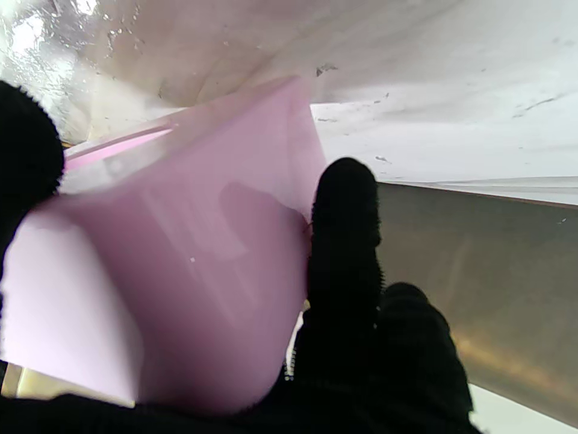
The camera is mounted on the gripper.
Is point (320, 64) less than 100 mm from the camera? No.
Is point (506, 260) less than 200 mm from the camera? No.
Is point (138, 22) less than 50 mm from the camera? No.
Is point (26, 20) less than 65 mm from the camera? No.
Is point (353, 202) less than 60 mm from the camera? No.
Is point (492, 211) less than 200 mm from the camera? No.
